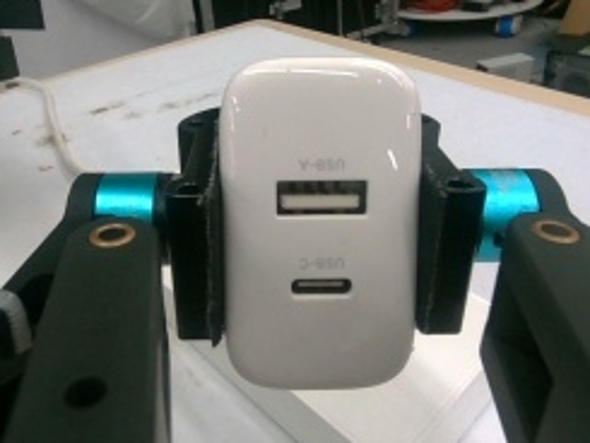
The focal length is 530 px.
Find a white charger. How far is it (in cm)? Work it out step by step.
Position in the image: (321, 114)
Endpoints: (320, 58), (320, 386)
Size in the image = 386 − 58 = 328 px
Actual size ≈ 6.0 cm
Depth = focal length × actual size / size in the image = 530 × 6.0 / 328 = 9.7 cm
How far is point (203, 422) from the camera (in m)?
0.212
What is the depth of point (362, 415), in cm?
17.6
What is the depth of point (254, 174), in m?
0.094
